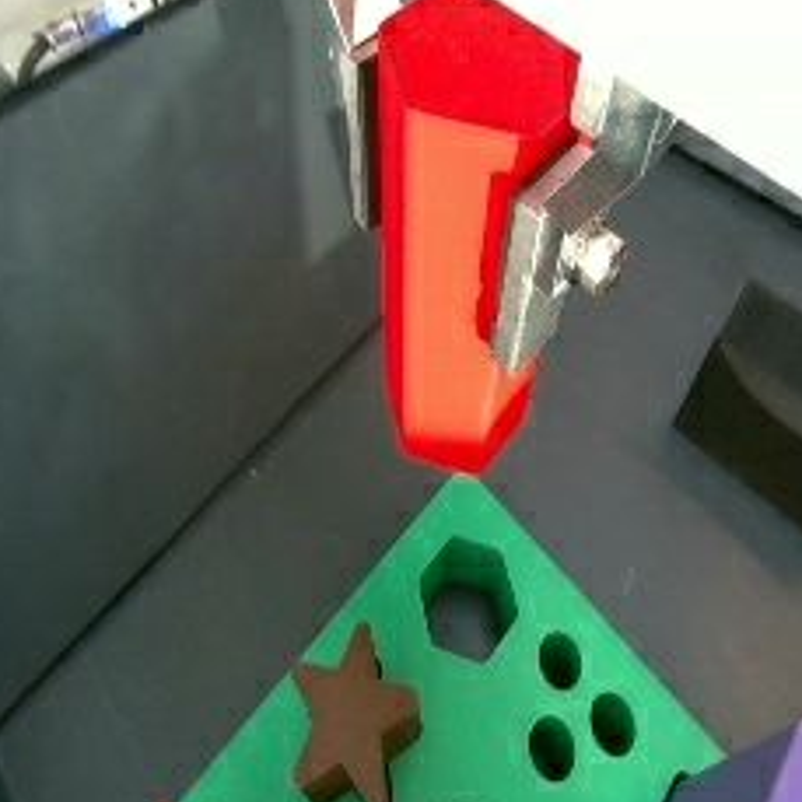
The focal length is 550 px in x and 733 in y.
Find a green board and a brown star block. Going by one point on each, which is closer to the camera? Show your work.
Green board: at (562, 719), depth ≈ 26.5 cm
Brown star block: at (358, 723), depth ≈ 21.9 cm
Comparison: 21.9 < 26.5
Answer: brown star block
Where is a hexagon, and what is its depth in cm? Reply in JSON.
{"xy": [467, 590], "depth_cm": 33.9}
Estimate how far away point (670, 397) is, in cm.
41.1
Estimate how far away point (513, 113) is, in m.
0.111
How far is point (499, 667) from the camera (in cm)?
27.6
